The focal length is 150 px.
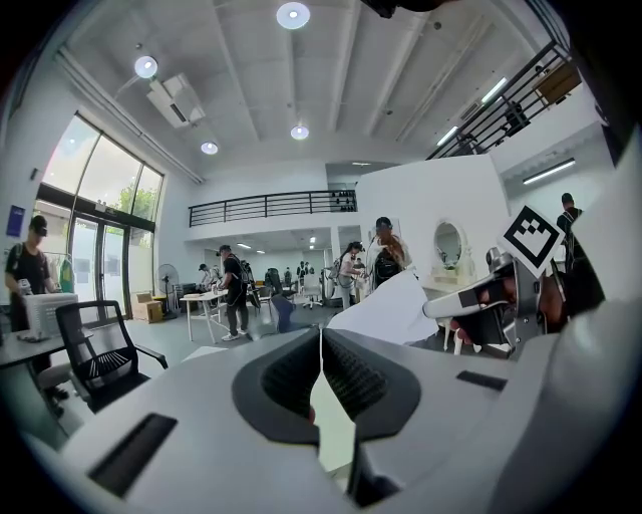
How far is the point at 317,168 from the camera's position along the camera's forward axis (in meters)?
5.463

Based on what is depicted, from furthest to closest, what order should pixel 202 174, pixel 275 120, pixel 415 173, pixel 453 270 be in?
pixel 202 174 → pixel 275 120 → pixel 415 173 → pixel 453 270

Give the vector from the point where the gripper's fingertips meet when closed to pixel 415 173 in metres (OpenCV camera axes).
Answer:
(1.637, -1.458, 2.100)

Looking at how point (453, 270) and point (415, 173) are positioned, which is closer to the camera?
point (453, 270)

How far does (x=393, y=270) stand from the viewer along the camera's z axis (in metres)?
1.420

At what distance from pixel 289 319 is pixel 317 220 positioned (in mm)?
3836

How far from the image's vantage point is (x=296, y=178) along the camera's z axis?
5.377m

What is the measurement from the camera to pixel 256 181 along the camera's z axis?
5259 millimetres

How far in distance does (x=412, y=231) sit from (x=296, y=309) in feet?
11.880

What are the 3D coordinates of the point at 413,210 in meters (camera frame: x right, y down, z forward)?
(1.640, -0.775, 2.393)

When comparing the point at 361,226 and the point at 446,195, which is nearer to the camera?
the point at 446,195

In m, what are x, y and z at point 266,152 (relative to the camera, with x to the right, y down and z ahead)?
(-2.185, -4.115, 5.282)

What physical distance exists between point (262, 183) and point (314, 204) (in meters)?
2.172

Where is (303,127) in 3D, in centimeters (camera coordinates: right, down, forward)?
(-52.9, -388.5, 389.0)

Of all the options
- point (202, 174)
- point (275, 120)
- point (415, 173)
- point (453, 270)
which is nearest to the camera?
point (453, 270)

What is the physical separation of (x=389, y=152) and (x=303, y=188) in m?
4.150

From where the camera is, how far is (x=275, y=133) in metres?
4.986

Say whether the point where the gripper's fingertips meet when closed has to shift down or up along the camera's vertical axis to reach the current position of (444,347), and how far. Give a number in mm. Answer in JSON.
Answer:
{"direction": "down", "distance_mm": 1102}

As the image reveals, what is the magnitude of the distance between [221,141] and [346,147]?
5053 millimetres

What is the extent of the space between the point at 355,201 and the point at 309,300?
4.089 metres

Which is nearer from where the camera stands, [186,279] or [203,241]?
[186,279]

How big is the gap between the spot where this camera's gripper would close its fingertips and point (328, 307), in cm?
444.8

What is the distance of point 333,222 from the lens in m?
5.189

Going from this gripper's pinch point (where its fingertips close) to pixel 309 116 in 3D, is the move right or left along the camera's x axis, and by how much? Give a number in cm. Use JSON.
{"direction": "left", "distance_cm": 42.6}

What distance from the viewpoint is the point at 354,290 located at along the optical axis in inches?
167.86

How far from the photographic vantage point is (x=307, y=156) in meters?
5.410

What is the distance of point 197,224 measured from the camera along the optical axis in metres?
5.033
